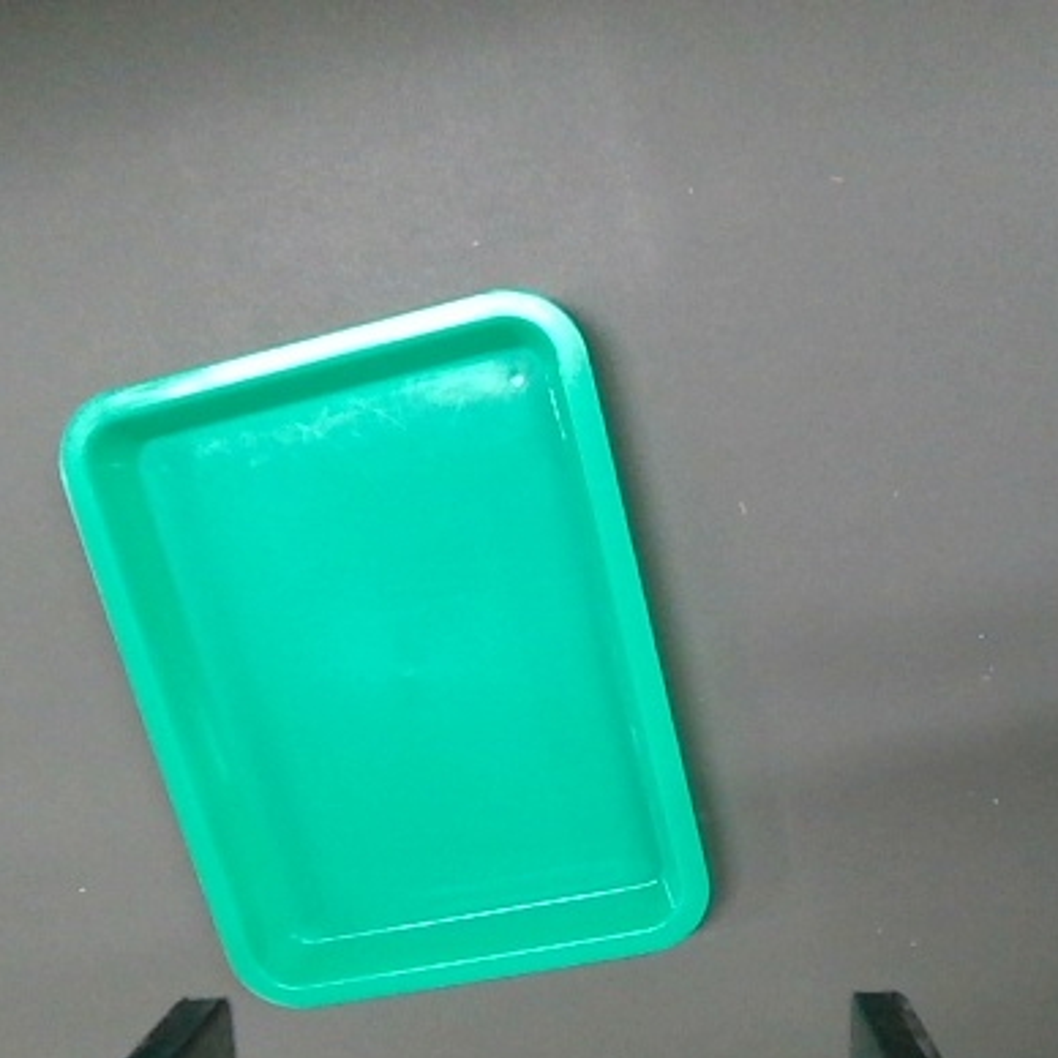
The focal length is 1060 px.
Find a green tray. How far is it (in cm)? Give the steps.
Pixel: (353, 533)
Edge pixels: (306, 341), (466, 979)
Size in the image = √((466 - 306)² + (979 - 341)²) = 658 px
True size ≈ 33.2 cm
Depth = focal length × true size / size in the image = 1060 × 33.2 / 658 = 53.5 cm
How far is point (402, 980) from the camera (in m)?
0.566
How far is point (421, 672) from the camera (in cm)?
54.8
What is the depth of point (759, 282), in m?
0.486
